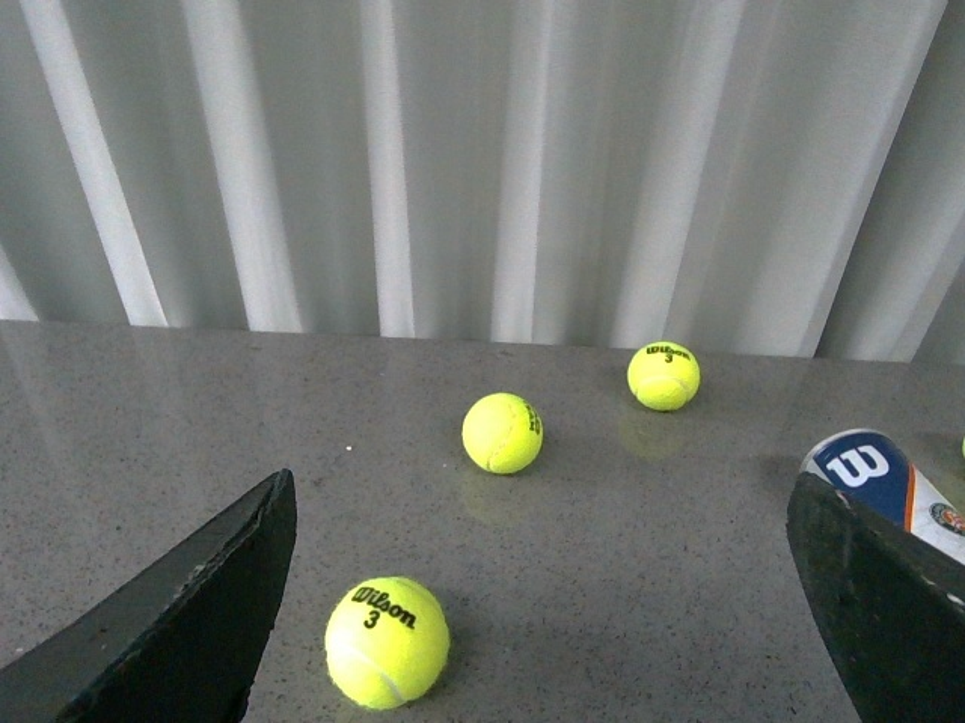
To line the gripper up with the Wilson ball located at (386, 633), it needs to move 6cm to the left.
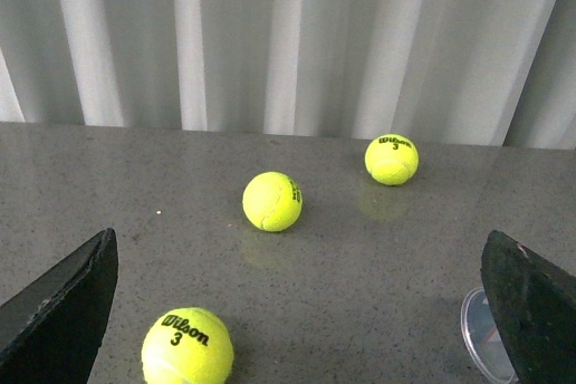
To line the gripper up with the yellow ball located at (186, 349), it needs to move 6cm to the left.
